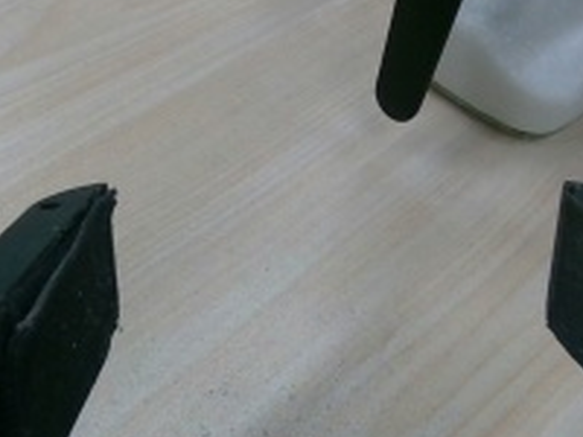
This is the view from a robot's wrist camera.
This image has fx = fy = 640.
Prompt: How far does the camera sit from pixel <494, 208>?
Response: Depth: 0.193 m.

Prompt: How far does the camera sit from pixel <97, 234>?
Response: Depth: 0.092 m.

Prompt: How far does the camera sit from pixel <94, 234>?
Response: Depth: 0.090 m.

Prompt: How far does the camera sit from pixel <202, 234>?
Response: Depth: 0.184 m.

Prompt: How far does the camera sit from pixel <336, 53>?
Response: Depth: 0.230 m.

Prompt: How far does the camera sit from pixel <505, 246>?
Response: Depth: 0.186 m.

